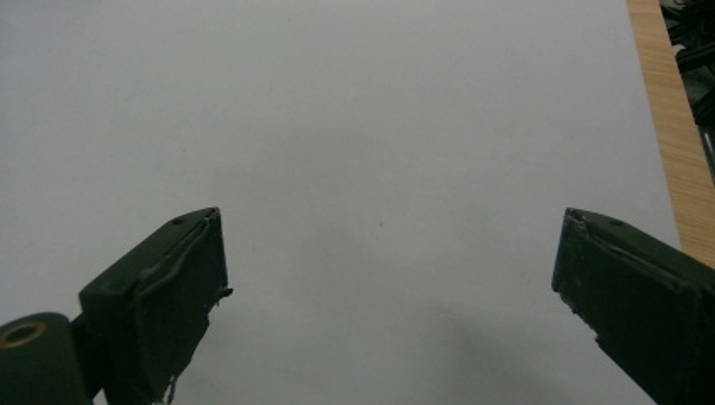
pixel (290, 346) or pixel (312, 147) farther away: pixel (312, 147)
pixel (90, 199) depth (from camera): 140 mm
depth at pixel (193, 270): 75 mm
